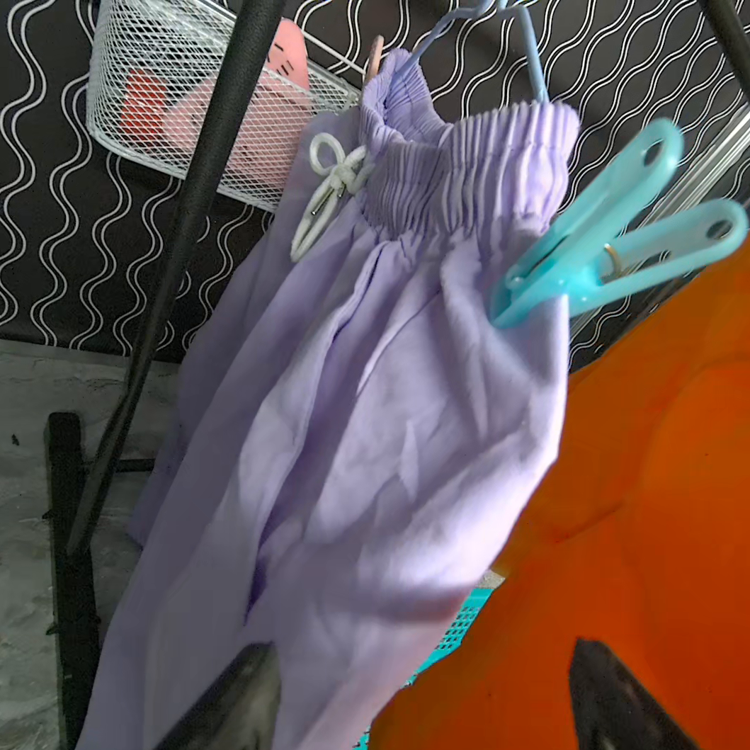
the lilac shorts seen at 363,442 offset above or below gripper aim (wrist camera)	0.9 centimetres up.
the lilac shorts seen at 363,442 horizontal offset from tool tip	2.2 centimetres left.
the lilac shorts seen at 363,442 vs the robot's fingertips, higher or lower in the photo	Higher.
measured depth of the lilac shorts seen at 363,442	15.3 centimetres.
